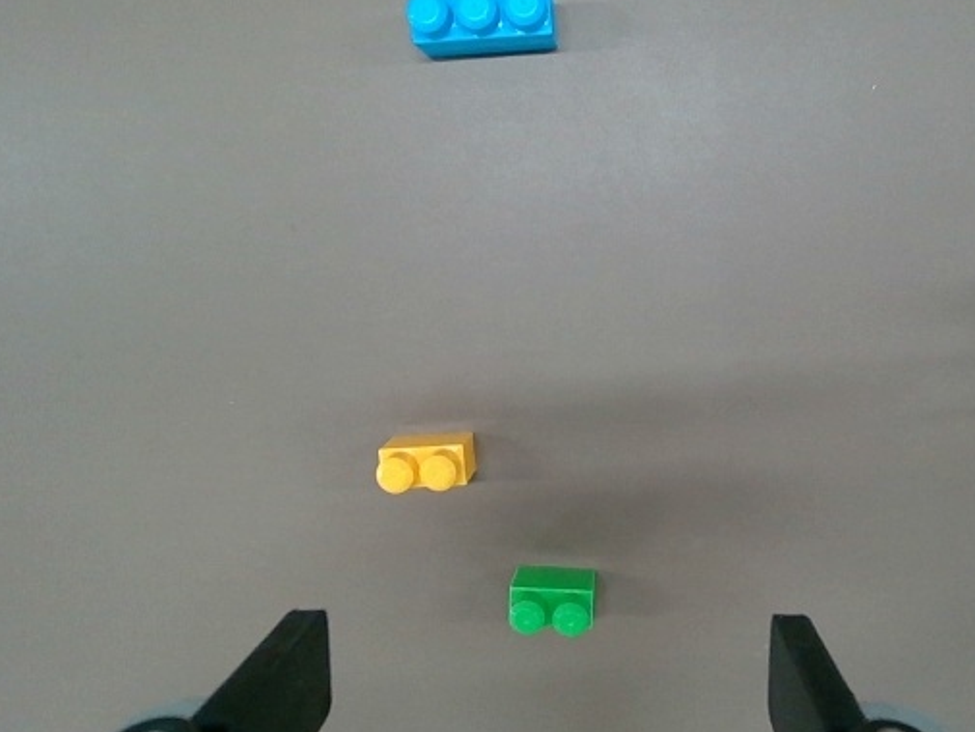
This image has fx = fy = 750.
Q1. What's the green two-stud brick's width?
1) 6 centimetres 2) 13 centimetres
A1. 1)

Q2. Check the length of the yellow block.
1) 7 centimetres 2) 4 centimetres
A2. 1)

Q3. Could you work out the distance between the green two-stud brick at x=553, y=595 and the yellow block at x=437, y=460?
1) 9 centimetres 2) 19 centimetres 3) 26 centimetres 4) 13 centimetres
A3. 4)

